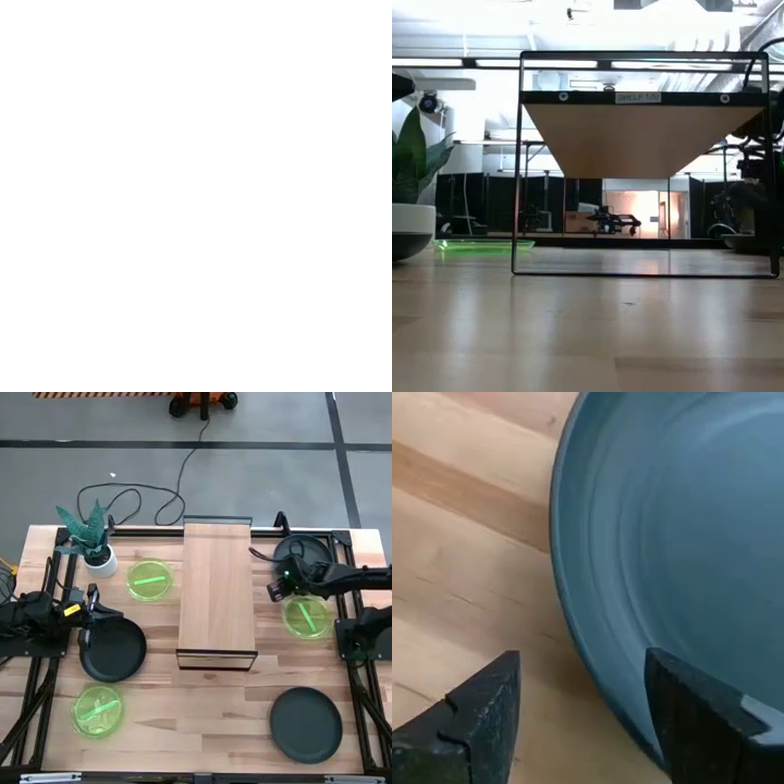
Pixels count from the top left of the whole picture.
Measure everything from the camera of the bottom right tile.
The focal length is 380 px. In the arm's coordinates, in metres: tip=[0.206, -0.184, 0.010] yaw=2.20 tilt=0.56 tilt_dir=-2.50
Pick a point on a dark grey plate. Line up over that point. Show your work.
Dark grey plate: at (750, 544)
Spot straight below the gripper: (584, 665)
Gap right in the picture ≈ 0.064 m
Gap up in the picture ≈ 0.045 m
Picture right, in the arm's axes = (cos(yaw), sin(yaw)) = (cos(2.20), sin(2.20)) = (-0.589, 0.808)
Picture up, in the arm's axes = (-sin(yaw), cos(yaw)) = (-0.808, -0.589)
Move = gap right * picture right + gap up * picture up = 0.064 * (-0.589, 0.808) + 0.045 * (-0.808, -0.589) = (-0.074, 0.025) m
New position = tip + move = (0.206, -0.184) + (-0.074, 0.025) = (0.132, -0.159) m
Length of the move = sqrt((-0.074)^2 + 0.025^2) = 0.078 m
Already lined up (within 0.02 m)? 0.078 >= 0.02, so no
